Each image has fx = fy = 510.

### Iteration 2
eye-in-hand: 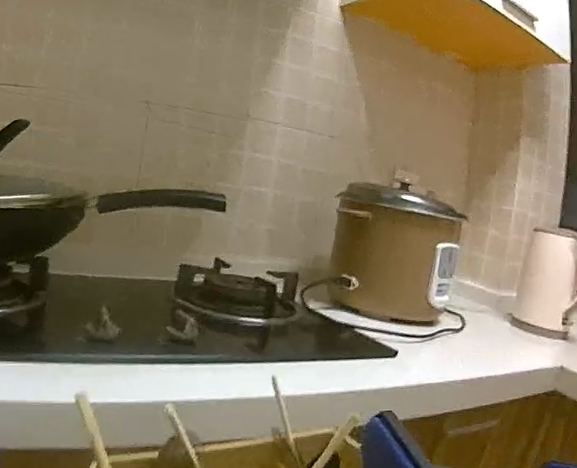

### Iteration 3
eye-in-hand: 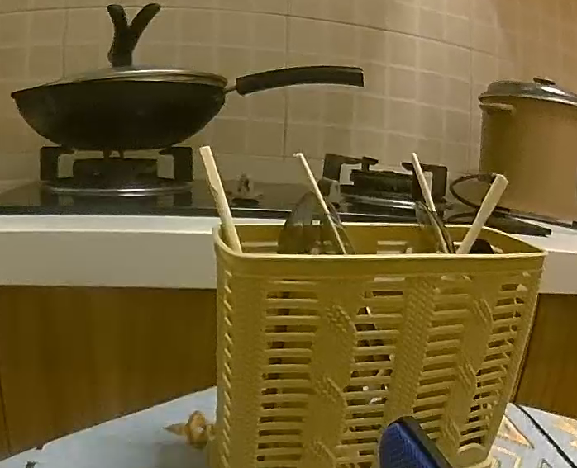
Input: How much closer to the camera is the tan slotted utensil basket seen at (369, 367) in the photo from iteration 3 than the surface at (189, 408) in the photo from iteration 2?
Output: 20.8 cm.
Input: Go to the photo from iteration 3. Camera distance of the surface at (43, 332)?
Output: About 42.2 cm.
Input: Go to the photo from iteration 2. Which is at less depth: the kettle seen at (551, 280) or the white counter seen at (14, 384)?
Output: The white counter.
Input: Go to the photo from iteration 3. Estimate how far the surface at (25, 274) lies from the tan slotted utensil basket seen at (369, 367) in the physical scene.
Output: About 30.8 cm.
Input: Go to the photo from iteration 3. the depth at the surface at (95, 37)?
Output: About 90.7 cm.
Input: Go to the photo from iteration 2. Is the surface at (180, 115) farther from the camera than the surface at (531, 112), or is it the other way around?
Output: The surface at (531, 112).
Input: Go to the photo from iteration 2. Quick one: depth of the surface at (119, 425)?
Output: About 41.9 cm.
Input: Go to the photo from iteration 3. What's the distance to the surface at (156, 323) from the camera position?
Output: About 44.1 cm.
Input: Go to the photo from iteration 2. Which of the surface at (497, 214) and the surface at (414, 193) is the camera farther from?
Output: The surface at (497, 214).
